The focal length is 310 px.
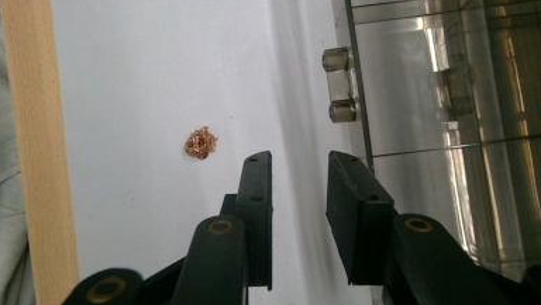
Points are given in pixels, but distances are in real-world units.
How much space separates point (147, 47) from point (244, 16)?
0.207ft

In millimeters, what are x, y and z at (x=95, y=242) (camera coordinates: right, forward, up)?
(-104, 182, -54)

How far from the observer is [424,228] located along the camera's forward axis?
68 millimetres

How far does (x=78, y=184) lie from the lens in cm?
18.4

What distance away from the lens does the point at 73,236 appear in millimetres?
182

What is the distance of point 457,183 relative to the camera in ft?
0.622

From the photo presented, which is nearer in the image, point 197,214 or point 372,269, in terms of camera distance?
point 372,269

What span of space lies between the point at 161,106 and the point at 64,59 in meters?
0.066

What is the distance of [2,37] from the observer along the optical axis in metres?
0.236

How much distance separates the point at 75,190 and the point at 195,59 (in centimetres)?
10.7

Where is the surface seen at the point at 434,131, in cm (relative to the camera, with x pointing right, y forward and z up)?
(10.4, 19.2, 1.3)

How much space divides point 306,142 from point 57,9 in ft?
0.572

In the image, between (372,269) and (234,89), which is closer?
(372,269)

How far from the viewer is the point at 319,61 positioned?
192 millimetres

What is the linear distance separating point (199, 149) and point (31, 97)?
0.120m

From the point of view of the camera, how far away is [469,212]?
0.609ft

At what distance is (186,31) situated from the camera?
0.190 metres

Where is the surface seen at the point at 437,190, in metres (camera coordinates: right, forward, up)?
(0.105, 0.190, -0.024)

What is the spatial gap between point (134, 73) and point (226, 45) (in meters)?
0.059

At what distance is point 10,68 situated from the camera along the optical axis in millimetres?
203
